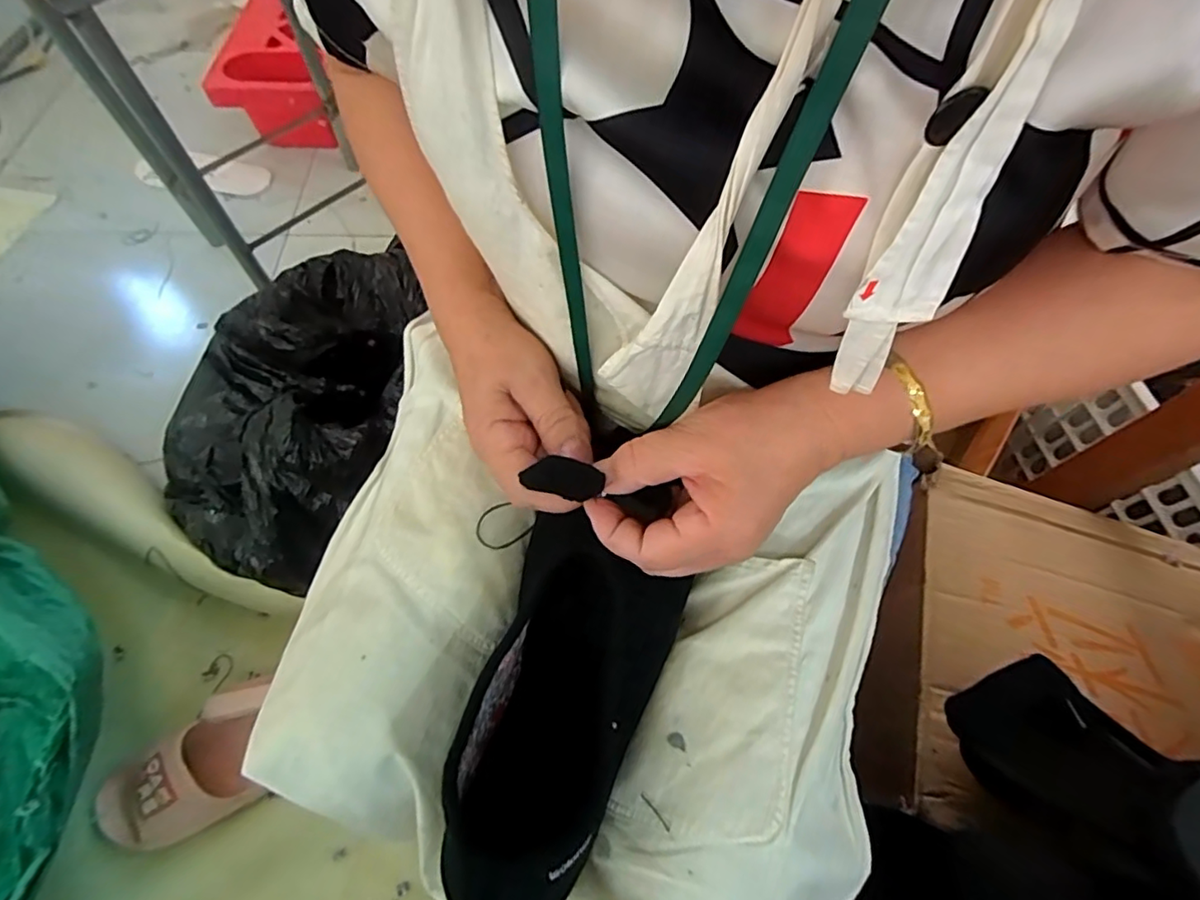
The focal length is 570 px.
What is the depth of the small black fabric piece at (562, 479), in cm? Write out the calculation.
Edges: (520, 471), (602, 493)
Real span ≈ 4.0 cm
Span in the image = √((602 - 520)² + (493 - 471)²) = 85 px
Depth = focal length × real span / span in the image = 570 × 4.0 / 85 = 26.8 cm
